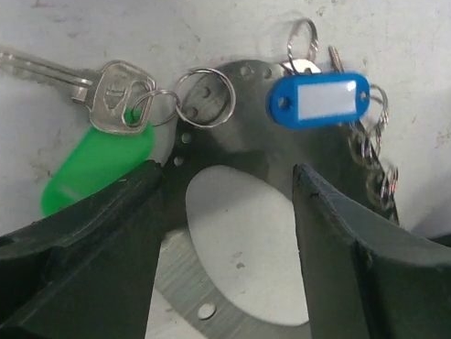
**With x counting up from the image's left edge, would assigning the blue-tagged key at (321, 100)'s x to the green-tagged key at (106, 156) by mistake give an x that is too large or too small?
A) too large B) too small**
A

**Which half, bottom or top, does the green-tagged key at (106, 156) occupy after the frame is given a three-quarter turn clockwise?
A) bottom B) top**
A

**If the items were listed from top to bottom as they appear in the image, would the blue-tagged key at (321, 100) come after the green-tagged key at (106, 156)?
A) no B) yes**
A

